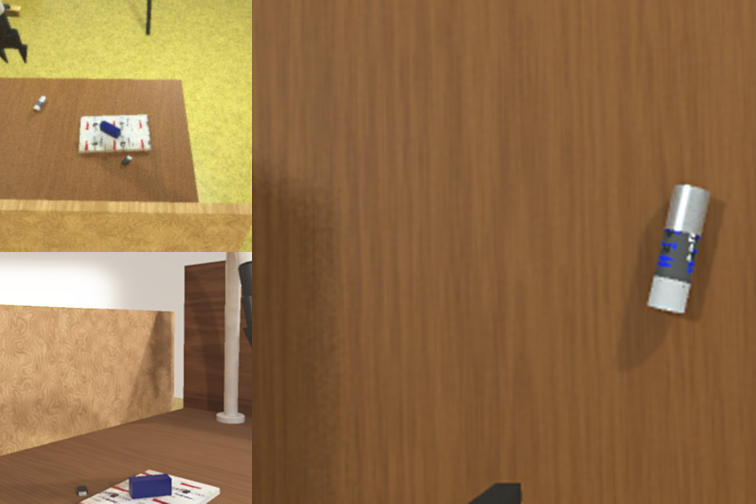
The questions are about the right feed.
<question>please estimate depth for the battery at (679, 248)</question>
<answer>approx. 34.2 cm</answer>
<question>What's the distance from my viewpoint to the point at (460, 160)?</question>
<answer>approx. 39.4 cm</answer>
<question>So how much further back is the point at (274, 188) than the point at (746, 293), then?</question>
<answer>approx. 6.5 cm</answer>
